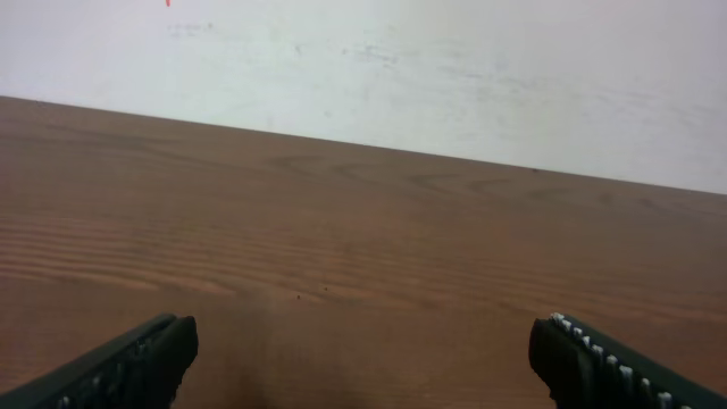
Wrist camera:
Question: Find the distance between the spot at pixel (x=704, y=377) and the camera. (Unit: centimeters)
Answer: about 32.0 cm

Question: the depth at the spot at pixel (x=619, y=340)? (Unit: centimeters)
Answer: about 33.9 cm

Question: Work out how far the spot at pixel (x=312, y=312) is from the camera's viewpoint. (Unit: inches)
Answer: about 11.9 in

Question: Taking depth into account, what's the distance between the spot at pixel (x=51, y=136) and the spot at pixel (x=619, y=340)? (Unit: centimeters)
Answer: about 67.5 cm

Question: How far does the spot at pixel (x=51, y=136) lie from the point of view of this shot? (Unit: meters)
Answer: about 0.458 m

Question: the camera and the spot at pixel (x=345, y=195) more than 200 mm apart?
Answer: yes

